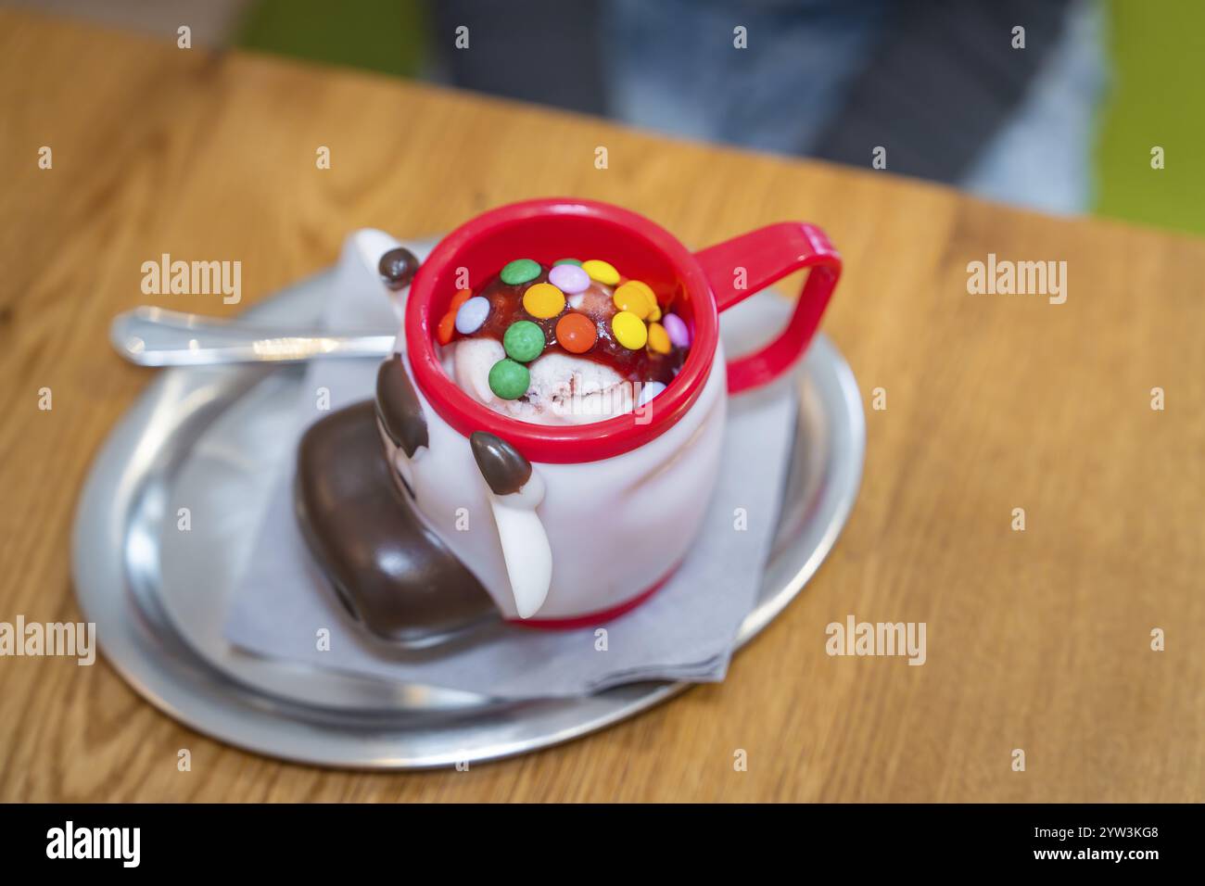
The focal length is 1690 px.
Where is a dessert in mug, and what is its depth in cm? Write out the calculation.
Location: (563, 340)
Edge pixels: (435, 337), (688, 343)
Apparent span = √((688 − 435)² + (343 − 337)²) = 253 px
Physical span ≈ 6.7 cm
Distance from the camera = focal length × physical span / apparent span = 1690 × 6.7 / 253 = 44.8 cm
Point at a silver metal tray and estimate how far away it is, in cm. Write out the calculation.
Location: (344, 705)
Edge pixels: (79, 578), (826, 554)
Apparent span = √((826 − 79)² + (578 − 554)²) = 747 px
Physical span ≈ 23.1 cm
Distance from the camera = focal length × physical span / apparent span = 1690 × 23.1 / 747 = 52.3 cm
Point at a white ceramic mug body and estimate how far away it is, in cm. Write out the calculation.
Location: (578, 508)
Edge pixels: (424, 520), (709, 496)
Apparent span = √((709 − 424)² + (520 − 496)²) = 286 px
Physical span ≈ 7.7 cm
Distance from the camera = focal length × physical span / apparent span = 1690 × 7.7 / 286 = 45.5 cm
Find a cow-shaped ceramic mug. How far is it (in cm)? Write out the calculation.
Location: (602, 470)
Edge pixels: (461, 561), (775, 224)
Apparent span = √((775 − 461)² + (561 − 224)²) = 461 px
Physical span ≈ 12.4 cm
Distance from the camera = focal length × physical span / apparent span = 1690 × 12.4 / 461 = 45.5 cm
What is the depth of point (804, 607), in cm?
52.0
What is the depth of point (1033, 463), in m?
0.544
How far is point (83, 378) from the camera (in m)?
0.558
